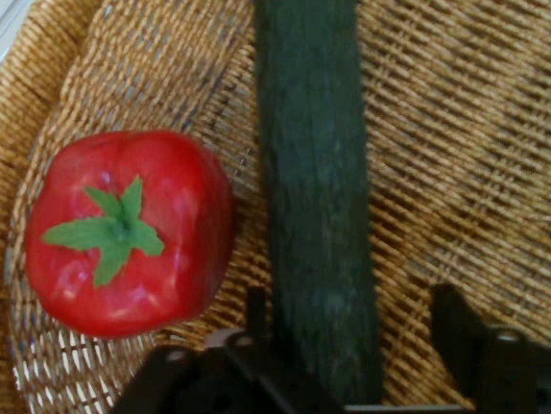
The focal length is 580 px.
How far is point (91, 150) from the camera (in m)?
0.197
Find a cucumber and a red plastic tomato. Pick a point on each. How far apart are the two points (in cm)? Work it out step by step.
Cucumber: at (308, 70), depth ≈ 18.7 cm
Red plastic tomato: at (130, 231), depth ≈ 18.9 cm
Gap across the image ≈ 7.8 cm
Depth gap = 18.9 − 18.7 = 0.2 cm
Straight-line distance = √(gap across the image² + depth gap²) = √(7.8² + 0.2²) = 7.8 cm
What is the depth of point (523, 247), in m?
0.214
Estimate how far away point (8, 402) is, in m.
0.204
